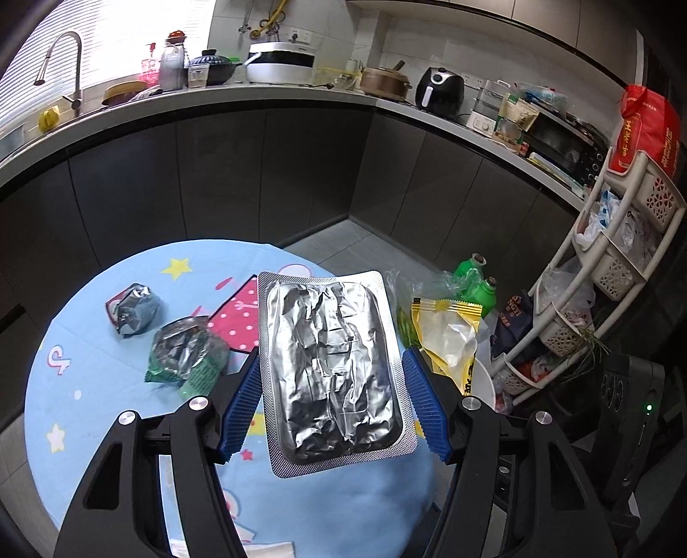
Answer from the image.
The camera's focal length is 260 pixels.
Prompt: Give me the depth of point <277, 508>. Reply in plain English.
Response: The picture puts point <277, 508> at a depth of 17.8 centimetres.

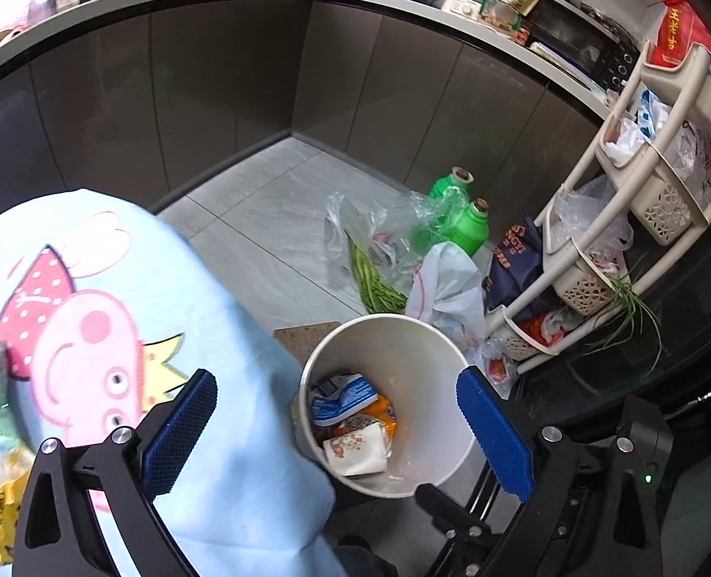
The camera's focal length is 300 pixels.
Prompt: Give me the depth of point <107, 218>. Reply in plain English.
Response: The picture puts point <107, 218> at a depth of 20.2 centimetres.

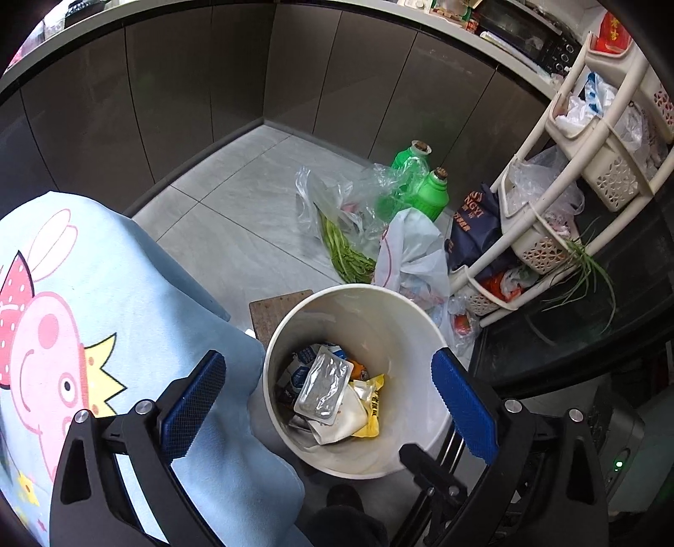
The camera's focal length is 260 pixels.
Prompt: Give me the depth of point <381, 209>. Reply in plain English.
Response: The picture puts point <381, 209> at a depth of 73.5 centimetres.

